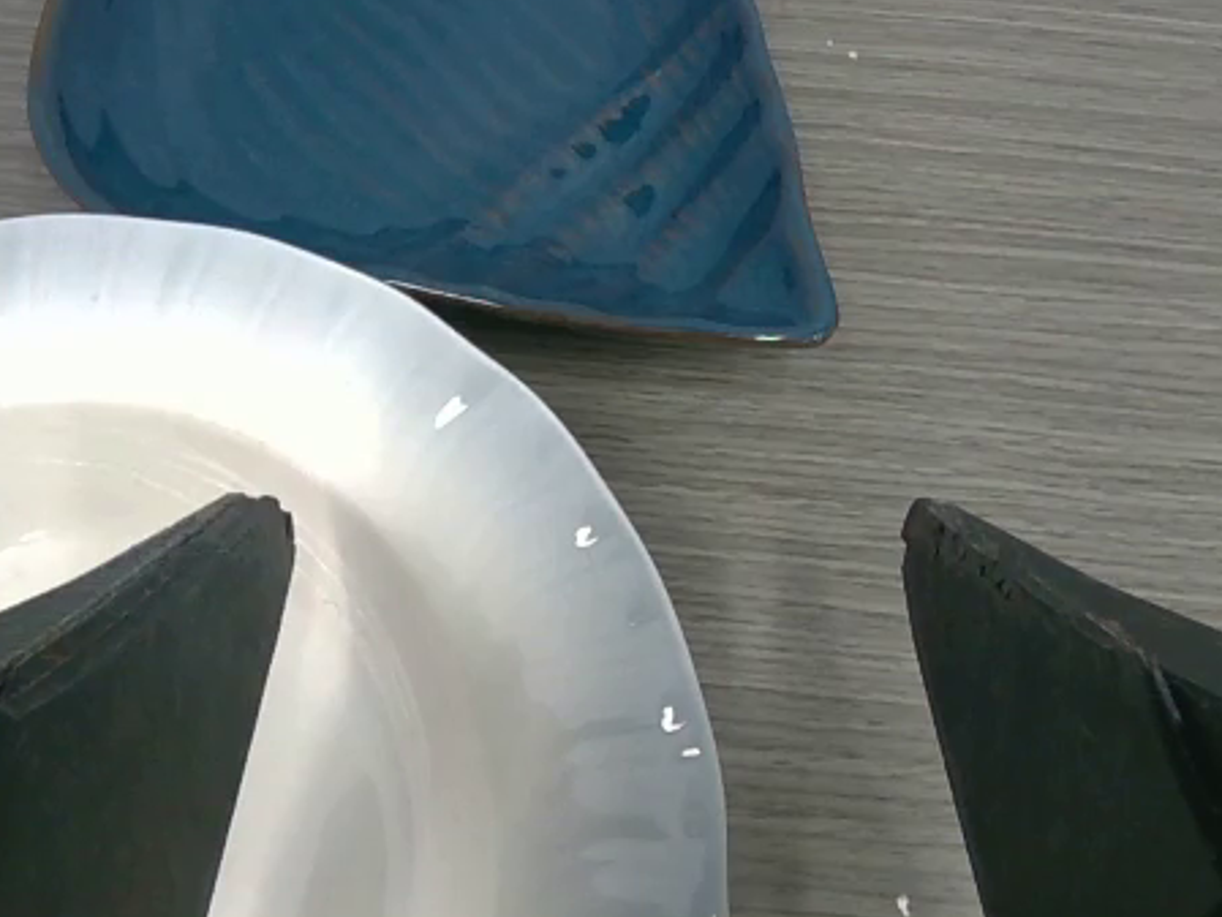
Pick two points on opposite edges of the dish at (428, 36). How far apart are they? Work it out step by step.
True span: about 15.5 cm
Edges: (47, 4), (764, 47)
Apparent span = sqrt((764 - 47)^2 + (47 - 4)^2) = 718 px
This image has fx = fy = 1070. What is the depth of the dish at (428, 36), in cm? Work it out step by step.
Depth = focal length * true span / apparent span = 1070 * 15.5 / 718 = 23.1 cm
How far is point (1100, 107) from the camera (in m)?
0.25
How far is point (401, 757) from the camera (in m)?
0.17
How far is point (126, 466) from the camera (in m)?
0.19
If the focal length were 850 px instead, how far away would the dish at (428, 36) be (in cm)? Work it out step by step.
Depth = focal length * true span / apparent span = 850 * 15.5 / 718 = 18.3 cm
